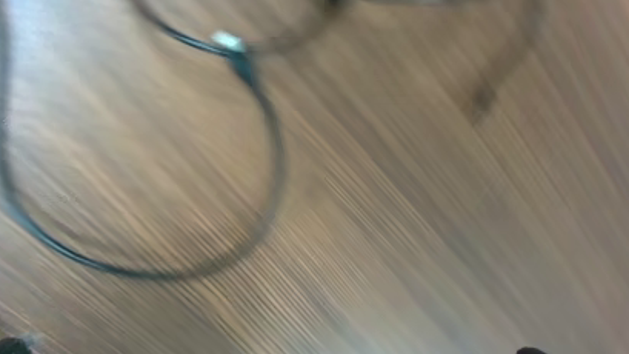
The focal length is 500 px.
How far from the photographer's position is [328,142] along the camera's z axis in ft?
0.965

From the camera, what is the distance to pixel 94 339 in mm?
245

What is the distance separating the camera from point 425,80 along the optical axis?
1.050ft

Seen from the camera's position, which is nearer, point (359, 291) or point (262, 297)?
point (262, 297)

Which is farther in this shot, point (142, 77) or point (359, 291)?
point (359, 291)

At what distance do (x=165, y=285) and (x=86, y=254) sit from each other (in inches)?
1.71

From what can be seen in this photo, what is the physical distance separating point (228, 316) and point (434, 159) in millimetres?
162

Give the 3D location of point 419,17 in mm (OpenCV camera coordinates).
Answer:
(63, -97, 314)

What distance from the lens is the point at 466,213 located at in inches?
13.56

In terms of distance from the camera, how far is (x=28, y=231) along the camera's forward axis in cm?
22.8

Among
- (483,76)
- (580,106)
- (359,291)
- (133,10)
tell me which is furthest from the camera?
(580,106)

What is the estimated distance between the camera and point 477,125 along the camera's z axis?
0.342 m

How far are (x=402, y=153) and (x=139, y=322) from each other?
0.184 m

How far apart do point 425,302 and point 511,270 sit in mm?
76

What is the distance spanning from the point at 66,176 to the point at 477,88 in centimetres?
25.6

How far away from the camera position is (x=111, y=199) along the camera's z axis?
24.3 centimetres

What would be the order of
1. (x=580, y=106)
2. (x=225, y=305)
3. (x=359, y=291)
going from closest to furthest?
1. (x=225, y=305)
2. (x=359, y=291)
3. (x=580, y=106)

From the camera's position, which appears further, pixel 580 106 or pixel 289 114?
pixel 580 106

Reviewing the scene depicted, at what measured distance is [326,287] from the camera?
0.991ft

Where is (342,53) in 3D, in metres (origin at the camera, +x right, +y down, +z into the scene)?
(0.015, -0.071, 0.293)

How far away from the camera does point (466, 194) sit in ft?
1.125

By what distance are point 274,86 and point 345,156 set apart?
2.35 inches

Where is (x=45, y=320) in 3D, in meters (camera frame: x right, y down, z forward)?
(-0.133, 0.071, 0.234)
